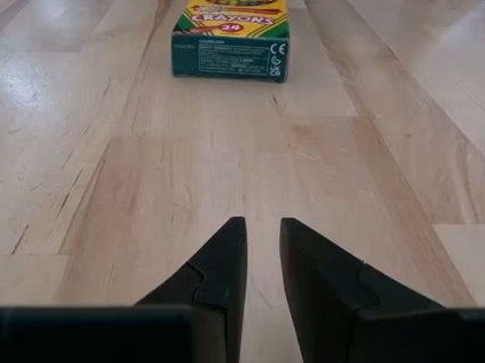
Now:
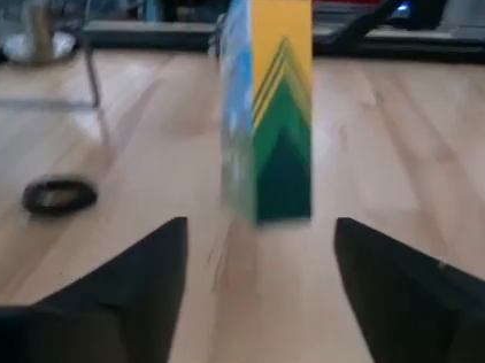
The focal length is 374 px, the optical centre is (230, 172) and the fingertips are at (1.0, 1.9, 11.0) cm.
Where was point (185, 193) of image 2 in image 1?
[45, 117]
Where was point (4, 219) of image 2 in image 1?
out of view
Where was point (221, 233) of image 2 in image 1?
[87, 164]
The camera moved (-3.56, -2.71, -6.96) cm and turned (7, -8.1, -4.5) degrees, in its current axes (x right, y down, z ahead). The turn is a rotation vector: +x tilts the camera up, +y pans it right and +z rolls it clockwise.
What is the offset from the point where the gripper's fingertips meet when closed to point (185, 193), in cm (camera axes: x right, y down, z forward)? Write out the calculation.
Same point in image 1: (45, 117)
Lens distortion: small
Corrected for the turn = (45, 117) rotated by (-7, 8.1, 4.5) degrees = (111, 154)
Parallax in x = 111 − 185 = -74 px
Pixels from centre = 111 − 230 = -119 px
Depth = (focal length × move right − pixels from centre × move ahead) ÷ parallax = (374 × (-3.56) − (-119) × (-6.96)) ÷ (-74) = (-1331.44 − 828.24) ÷ (-74) = -2159.68 ÷ (-74) = 29.2 cm
Right of the camera = (x − centre x) × depth ÷ focal length = (185 − 230) × 29.2 ÷ 374 = -3.5 cm
Down from the camera = (y − centre y) × depth ÷ focal length = (193 − 172) × 29.2 ÷ 374 = 1.6 cm
From the fingertips = (right, down, depth) − fingertips = (-3.5, 1.6, 29.2) − (1.0, 1.9, 11.0) = (-4.5, -0.3, 18.2) cm
Would the fingertips close on that exact spot? no
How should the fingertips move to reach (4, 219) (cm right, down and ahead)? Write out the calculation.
Same point in image 1: out of view, so can't triangulate
Depth by eye ≈ 26.1 cm
Right of the camera ≈ -16.0 cm
Down from the camera ≈ 3.4 cm
From the fingertips = (right, down, depth) − fingertips = (-16.0, 3.4, 26.1) − (1.0, 1.9, 11.0) = (-17.0, 1.5, 15.1) cm
Would the fingertips close on that exact spot? no
